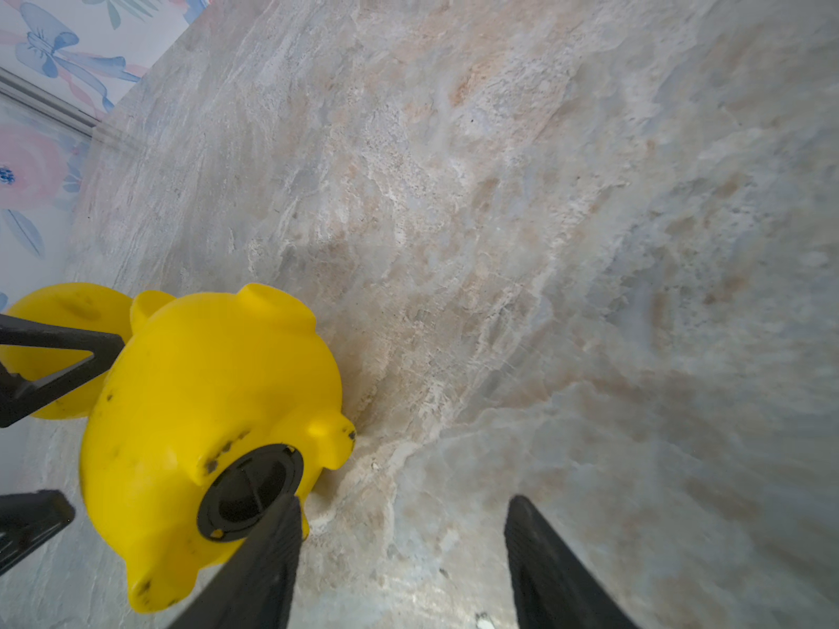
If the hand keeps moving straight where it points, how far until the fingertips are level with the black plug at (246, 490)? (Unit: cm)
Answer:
3 cm
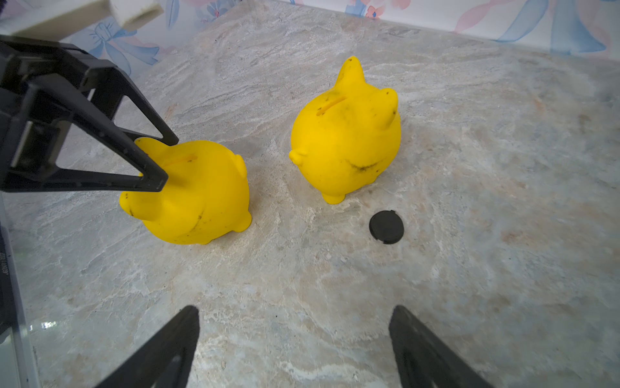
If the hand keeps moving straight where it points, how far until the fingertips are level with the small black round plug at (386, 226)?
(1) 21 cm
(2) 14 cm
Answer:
2
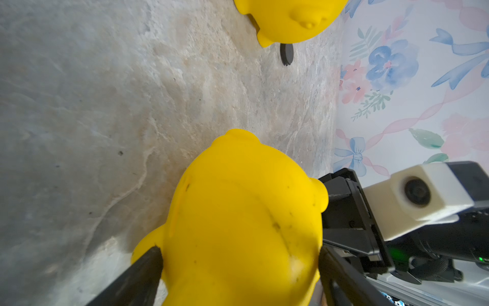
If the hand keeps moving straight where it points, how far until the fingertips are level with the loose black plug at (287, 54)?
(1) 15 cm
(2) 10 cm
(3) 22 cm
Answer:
3
